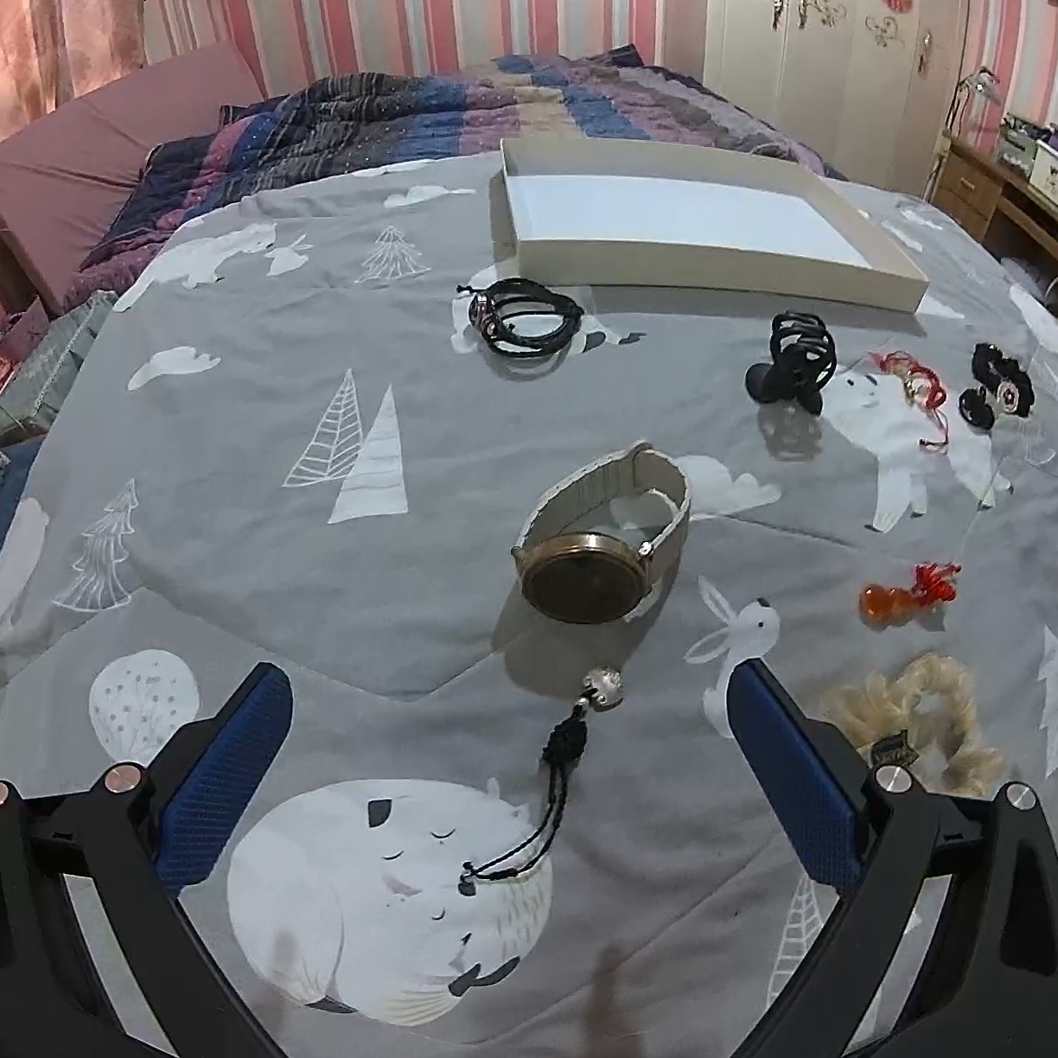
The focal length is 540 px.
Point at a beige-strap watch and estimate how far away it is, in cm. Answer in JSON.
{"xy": [598, 543], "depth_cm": 17.3}
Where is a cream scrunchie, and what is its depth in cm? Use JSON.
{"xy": [914, 716], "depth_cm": 15.1}
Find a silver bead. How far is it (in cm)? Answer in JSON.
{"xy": [603, 689], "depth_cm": 18.2}
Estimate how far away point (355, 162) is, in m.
1.07
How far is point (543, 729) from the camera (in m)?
0.18
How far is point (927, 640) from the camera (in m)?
0.18
